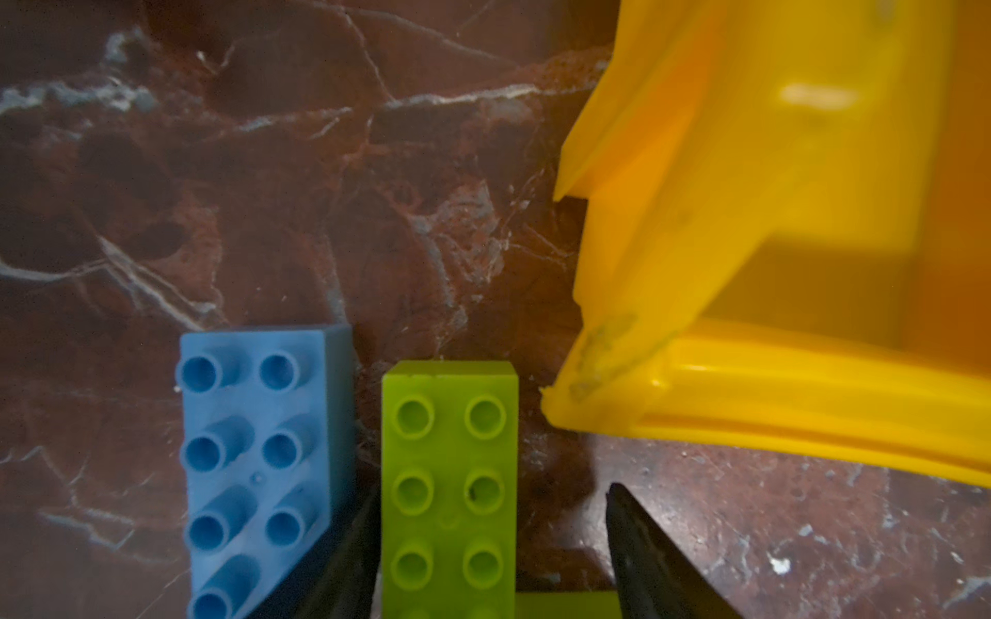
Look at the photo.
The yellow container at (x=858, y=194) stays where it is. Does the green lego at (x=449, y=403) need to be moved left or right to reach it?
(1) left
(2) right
(2) right

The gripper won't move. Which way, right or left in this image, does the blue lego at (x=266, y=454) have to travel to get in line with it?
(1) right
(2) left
(1) right

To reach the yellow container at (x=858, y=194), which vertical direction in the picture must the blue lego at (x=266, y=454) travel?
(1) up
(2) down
(1) up

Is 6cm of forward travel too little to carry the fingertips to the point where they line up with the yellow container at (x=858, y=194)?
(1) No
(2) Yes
(1) No

